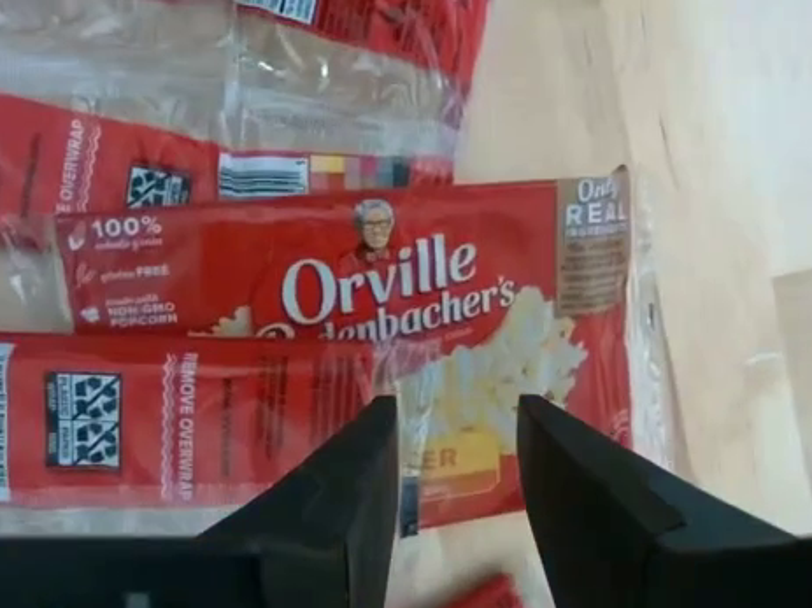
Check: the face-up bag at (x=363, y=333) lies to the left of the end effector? Yes
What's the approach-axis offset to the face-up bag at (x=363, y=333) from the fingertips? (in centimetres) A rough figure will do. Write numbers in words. Four centimetres
